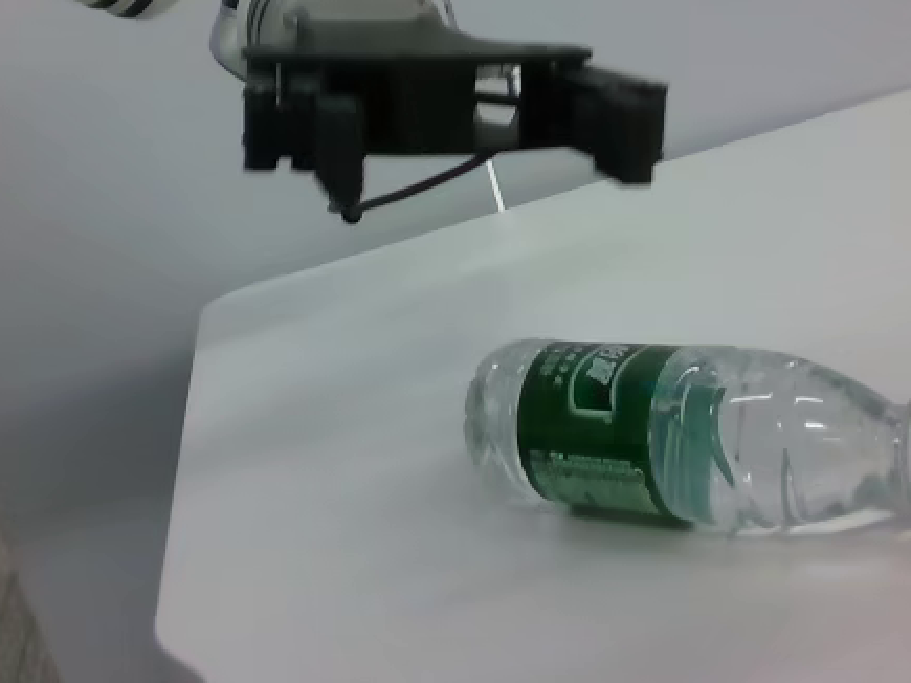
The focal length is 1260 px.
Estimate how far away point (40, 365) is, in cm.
86.5
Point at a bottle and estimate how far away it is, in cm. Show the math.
Position in the image: (729, 441)
Endpoints: (721, 528), (736, 348)
Size in pixels = √((736 - 721)² + (528 - 348)²) = 181 px
True size ≈ 5.9 cm
Depth = focal length × true size / size in pixels = 1260 × 5.9 / 181 = 41.1 cm
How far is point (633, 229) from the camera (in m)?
0.754
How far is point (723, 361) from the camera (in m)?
0.428
